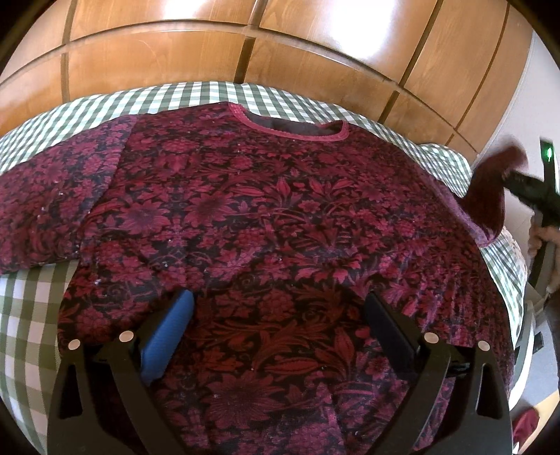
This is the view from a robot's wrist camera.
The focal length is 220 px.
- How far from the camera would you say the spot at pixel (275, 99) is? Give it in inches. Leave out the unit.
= 12
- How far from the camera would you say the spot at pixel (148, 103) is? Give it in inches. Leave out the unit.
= 8
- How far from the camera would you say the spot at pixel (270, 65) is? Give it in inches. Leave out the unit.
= 12
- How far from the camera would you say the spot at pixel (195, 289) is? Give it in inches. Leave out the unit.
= 4
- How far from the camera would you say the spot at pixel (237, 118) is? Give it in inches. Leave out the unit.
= 7
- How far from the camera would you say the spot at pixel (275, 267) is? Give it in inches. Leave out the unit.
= 4
